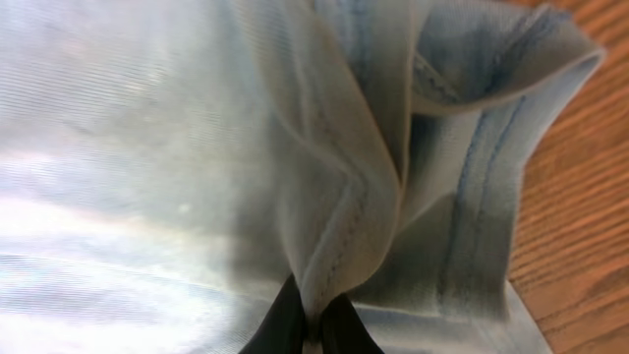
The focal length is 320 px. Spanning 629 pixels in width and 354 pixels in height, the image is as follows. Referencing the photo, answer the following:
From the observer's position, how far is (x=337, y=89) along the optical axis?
0.267ft

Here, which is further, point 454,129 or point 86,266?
point 86,266

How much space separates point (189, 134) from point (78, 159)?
3.4cm

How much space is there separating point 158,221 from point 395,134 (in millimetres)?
76

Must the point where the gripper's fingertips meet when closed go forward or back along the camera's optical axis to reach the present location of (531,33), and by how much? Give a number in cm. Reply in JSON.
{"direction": "back", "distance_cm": 1.8}

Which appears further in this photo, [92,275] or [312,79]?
[92,275]

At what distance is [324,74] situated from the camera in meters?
0.080

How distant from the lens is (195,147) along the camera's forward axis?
91 mm

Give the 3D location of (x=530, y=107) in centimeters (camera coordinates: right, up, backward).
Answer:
(5.7, 1.8, -8.3)

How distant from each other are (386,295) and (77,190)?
101 mm

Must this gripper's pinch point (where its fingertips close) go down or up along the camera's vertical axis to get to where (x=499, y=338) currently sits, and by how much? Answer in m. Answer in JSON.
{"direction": "down", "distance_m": 0.021}

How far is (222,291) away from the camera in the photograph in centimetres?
11.1

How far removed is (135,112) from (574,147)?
12.3 centimetres

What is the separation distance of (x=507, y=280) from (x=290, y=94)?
9.0 cm

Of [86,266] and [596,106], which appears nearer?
[596,106]

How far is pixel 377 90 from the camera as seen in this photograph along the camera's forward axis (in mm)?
82

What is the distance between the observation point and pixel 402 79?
3.17 inches

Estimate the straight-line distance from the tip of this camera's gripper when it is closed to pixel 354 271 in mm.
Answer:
14

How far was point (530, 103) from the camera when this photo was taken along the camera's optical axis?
0.270 ft

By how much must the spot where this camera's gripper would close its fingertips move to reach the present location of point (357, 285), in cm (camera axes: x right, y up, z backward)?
(1.5, 0.0, -0.6)

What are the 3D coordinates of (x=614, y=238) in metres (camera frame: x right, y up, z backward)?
(0.092, -0.019, -0.096)

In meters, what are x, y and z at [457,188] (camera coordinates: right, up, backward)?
(0.043, -0.004, -0.093)

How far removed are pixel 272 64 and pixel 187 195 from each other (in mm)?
47

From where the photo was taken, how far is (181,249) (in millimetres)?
103

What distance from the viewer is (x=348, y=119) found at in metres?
0.084
